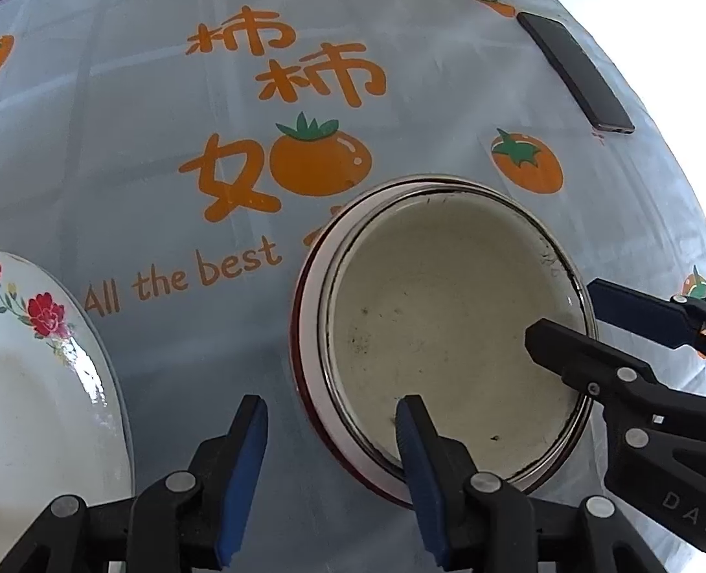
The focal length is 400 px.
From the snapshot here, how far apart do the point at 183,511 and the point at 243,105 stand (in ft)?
0.720

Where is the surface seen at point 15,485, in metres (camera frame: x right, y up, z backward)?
(-0.154, -0.090, -0.115)

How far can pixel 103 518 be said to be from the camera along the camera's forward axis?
0.063m

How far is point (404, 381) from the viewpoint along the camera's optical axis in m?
0.164

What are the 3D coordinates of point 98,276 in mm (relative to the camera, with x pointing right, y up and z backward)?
(-126, 6, -169)

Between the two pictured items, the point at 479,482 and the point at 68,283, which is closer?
the point at 479,482

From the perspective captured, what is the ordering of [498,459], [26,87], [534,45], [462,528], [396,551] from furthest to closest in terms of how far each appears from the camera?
[534,45] > [26,87] > [396,551] > [498,459] > [462,528]

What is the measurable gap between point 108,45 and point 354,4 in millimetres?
201

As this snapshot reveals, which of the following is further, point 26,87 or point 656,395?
point 26,87

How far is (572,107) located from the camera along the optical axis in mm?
296

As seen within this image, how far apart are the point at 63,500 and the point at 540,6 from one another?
1.930ft

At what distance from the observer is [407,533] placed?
0.532 feet

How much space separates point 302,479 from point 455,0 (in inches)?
16.71

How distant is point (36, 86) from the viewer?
195 mm

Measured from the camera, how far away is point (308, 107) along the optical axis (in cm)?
22.5

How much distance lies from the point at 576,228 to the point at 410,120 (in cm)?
13.4

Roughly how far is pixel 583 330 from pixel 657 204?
26.0 cm

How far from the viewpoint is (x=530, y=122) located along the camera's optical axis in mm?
270

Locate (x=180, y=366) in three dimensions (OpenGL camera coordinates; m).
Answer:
(-0.078, -0.036, -0.166)

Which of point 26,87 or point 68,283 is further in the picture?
point 26,87

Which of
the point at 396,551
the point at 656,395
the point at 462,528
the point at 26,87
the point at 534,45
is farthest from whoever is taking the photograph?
the point at 534,45

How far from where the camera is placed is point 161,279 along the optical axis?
176mm

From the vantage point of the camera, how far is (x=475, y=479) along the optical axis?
7.4 cm
